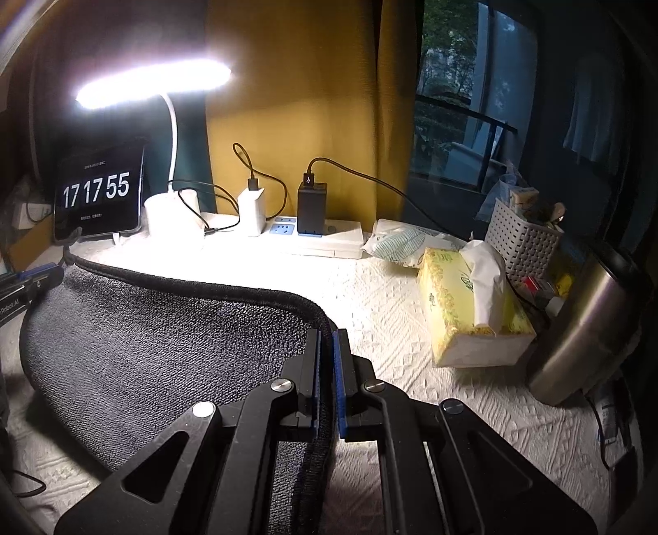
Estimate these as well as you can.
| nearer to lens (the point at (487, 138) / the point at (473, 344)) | the point at (473, 344) |
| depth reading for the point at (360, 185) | 358 millimeters |
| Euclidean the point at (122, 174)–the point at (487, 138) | 2360 millimeters |
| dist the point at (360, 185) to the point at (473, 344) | 269 millimeters |
